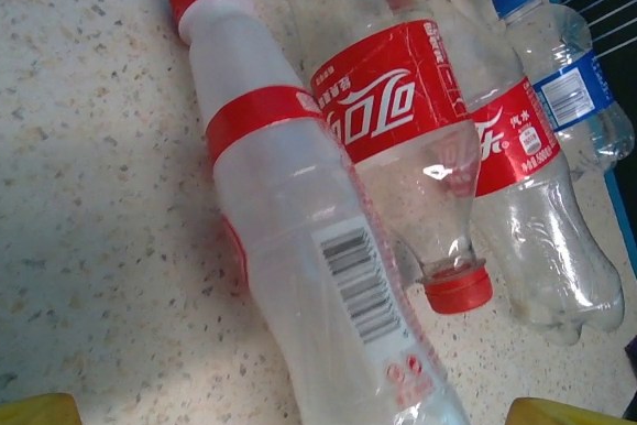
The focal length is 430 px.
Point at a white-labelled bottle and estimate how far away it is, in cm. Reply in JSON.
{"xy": [384, 417], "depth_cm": 13.3}
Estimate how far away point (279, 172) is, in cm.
13.9
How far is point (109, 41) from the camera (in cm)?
16.0
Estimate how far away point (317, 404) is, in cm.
14.0
